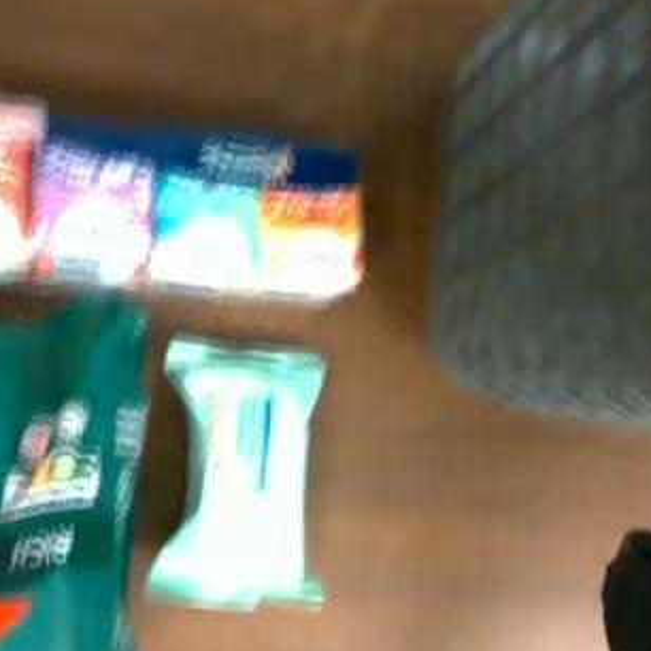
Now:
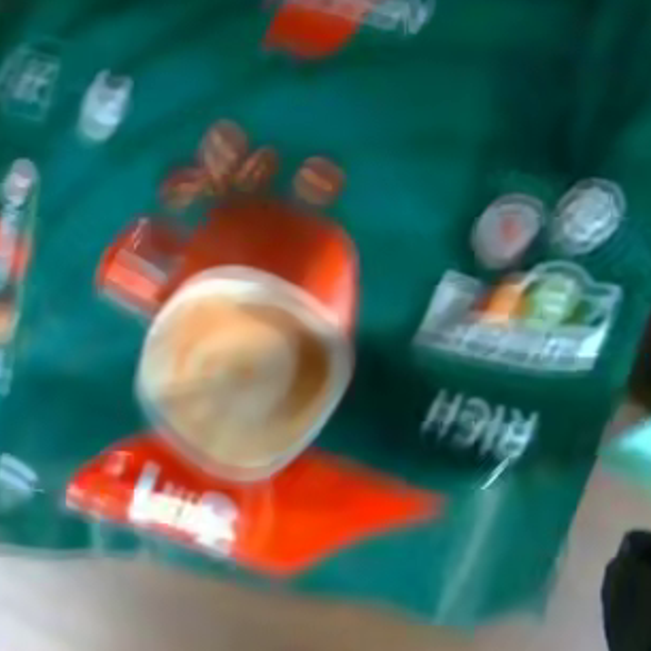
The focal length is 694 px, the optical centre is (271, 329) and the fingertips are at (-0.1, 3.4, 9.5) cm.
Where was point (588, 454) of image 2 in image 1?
[108, 553]
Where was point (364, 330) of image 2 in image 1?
out of view
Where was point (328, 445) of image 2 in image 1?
out of view
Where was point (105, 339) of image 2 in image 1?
out of view
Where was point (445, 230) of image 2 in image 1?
[3, 451]
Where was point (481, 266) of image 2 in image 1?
[27, 466]
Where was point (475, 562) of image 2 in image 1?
[61, 633]
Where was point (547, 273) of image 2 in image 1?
[56, 456]
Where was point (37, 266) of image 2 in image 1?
out of view
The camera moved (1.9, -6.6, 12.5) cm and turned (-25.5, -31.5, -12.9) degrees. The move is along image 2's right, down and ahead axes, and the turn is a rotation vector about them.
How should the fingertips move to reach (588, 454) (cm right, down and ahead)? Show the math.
In image 1: (108, 553)
Lens distortion: small
With the camera's turn undone = (108, 553) rotated by (25.5, 31.5, 12.9) degrees = (493, 235)
Disparity in y = 235 - 454 = -219 px
Pixels from centre = 235 - 329 = -94 px
Depth = (focal length * move down - pixels from centre * move ahead) / disparity = (694 * (-6.6) - (-94) * 12.5) / (-219) = (-4580.4 - (-1175)) / (-219) = -3405.4 / (-219) = 15.5 cm
Right of the camera = (x - centre x) * depth / focal length = (588 - 271) * 15.5 / 694 = 7.1 cm
Down from the camera = (y - centre y) * depth / focal length = (454 - 329) * 15.5 / 694 = 2.8 cm
Offset = (right, down, depth) - fingertips = (7.1, 2.8, 15.5) - (-0.1, 3.4, 9.5) = (7.2, -0.6, 6.0) cm
Would the fingertips close on that exact spot? no
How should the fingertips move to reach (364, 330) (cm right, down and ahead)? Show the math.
In image 1: out of view, so can't triangulate
Estimated depth: about 17.1 cm
Right of the camera = (x - centre x) * depth / focal length = (364 - 271) * 17.1 / 694 = 2.3 cm
Down from the camera = (y - centre y) * depth / focal length = (330 - 329) * 17.1 / 694 = 0.0 cm
Offset = (right, down, depth) - fingertips = (2.3, 0.0, 17.1) - (-0.1, 3.4, 9.5) = (2.4, -3.4, 7.6) cm
Would the fingertips close on that exact spot? no
